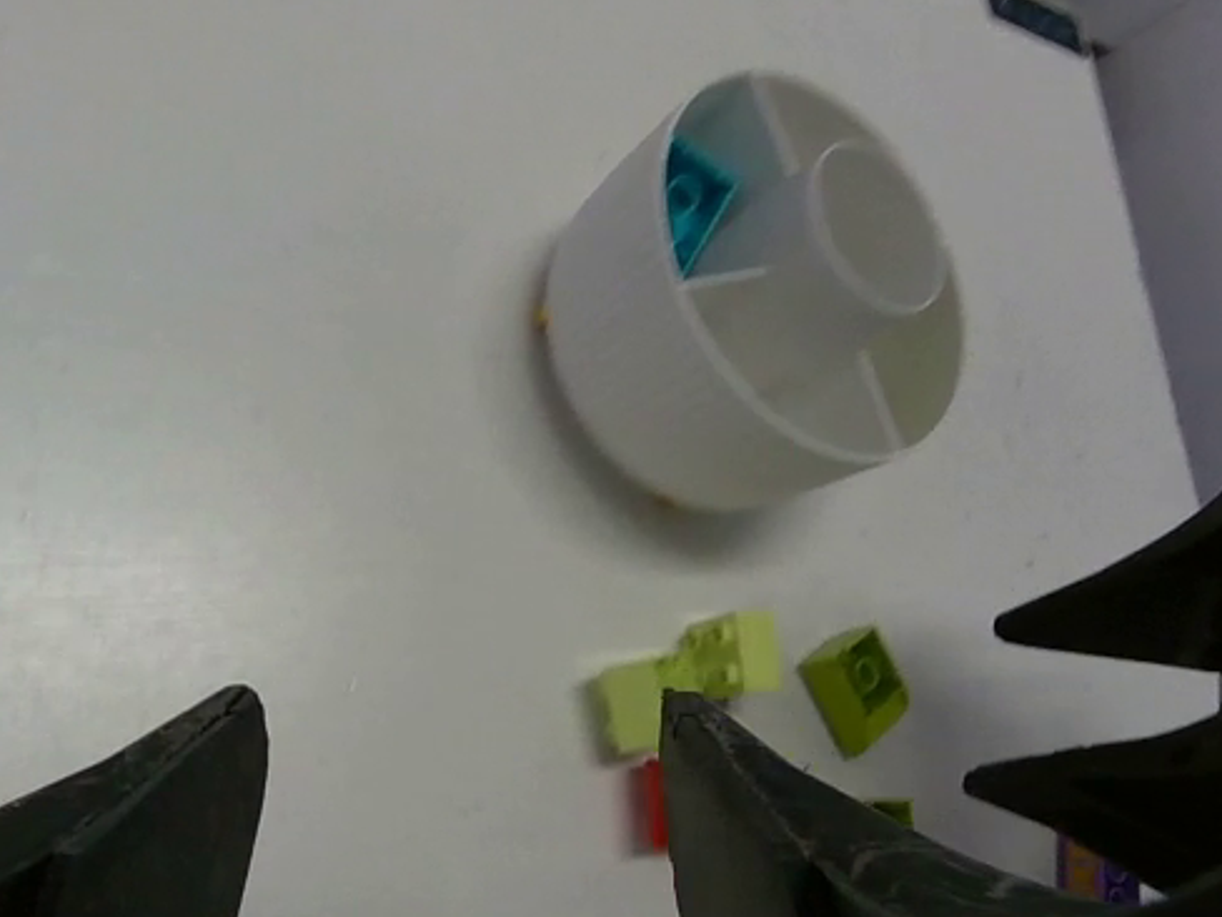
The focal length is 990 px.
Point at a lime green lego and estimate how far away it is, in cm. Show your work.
Location: (855, 685)
Endpoints: (832, 638), (880, 735)
Span in the image = sqrt((880 - 832)^2 + (735 - 638)^2) = 108 px
Physical span ≈ 4.6 cm
Distance = focal length * physical span / span in the image = 990 * 4.6 / 108 = 42.2 cm
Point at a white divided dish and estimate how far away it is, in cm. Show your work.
Location: (699, 427)
Endpoints: (587, 425), (917, 189)
Span in the image = sqrt((917 - 587)^2 + (425 - 189)^2) = 406 px
Physical span ≈ 14.0 cm
Distance = focal length * physical span / span in the image = 990 * 14.0 / 406 = 34.1 cm
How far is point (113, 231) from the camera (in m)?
0.324
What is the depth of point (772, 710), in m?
0.417
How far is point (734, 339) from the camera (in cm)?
35.2
